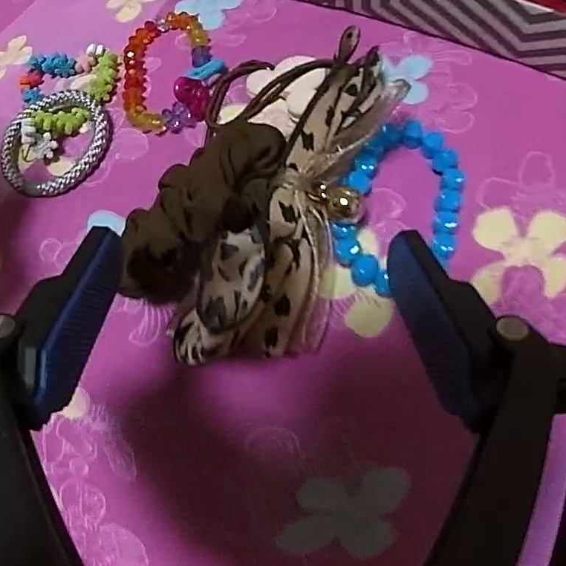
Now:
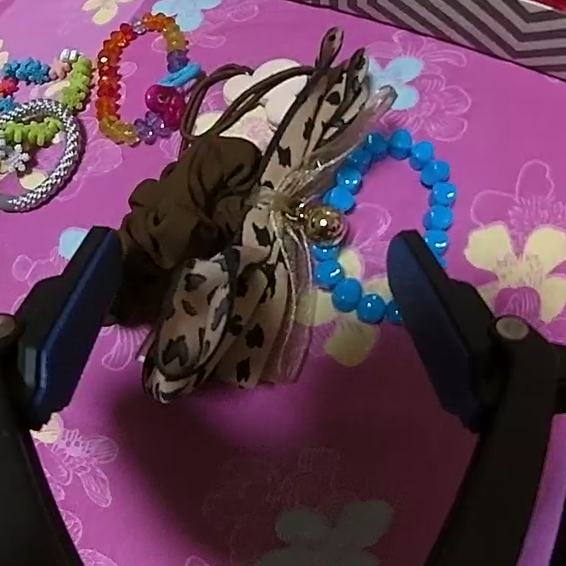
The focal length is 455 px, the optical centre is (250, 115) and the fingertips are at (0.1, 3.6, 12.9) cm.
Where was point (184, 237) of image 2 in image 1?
[216, 212]
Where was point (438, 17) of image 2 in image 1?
[446, 19]
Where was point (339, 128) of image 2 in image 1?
[356, 118]
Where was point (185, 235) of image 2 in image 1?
[217, 211]
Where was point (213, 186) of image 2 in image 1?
[241, 168]
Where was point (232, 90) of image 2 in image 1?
[254, 83]
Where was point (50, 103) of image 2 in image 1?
[78, 94]
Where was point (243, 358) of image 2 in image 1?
[271, 326]
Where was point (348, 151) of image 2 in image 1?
[365, 138]
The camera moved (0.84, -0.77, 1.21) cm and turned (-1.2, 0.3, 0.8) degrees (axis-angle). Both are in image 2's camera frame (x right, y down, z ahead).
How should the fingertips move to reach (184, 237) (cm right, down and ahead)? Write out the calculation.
Same point in image 1: (216, 212)
Lens distortion: small
With the camera's turn undone = (216, 212) rotated by (1.2, -0.3, -0.8) degrees = (215, 203)
Parallax in y = 203 - 237 = -34 px
Pixels from centre = 203 - 115 = 88 px
Depth = (focal length · move down - pixels from centre · move ahead) / parallax = (455 · (-0.77) - 88 · 1.21) / (-34) = (-350.35 - 106.48) / (-34) = -456.83 / (-34) = 13.4 cm
Right of the camera = (x - centre x) · depth / focal length = (184 - 250) · 13.4 / 455 = -1.9 cm
Down from the camera = (y - centre y) · depth / focal length = (237 - 115) · 13.4 / 455 = 3.6 cm
Offset = (right, down, depth) - fingertips = (-1.9, 3.6, 13.4) - (0.1, 3.6, 12.9) = (-2.0, 0.0, 0.5) cm
Is that point where the fingertips would close? maybe
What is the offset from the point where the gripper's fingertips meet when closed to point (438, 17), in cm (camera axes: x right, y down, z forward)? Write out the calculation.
Same point in image 1: (446, 19)
Lens distortion: too large to triangulate
Depth by eye ≈ 18.6 cm
Right of the camera ≈ 8.3 cm
Down from the camera ≈ -4.4 cm
Offset = (right, down, depth) - fingertips = (8.3, -4.4, 18.6) - (0.1, 3.6, 12.9) = (8.2, -8.0, 5.7) cm
Is that point where the fingertips would close? no
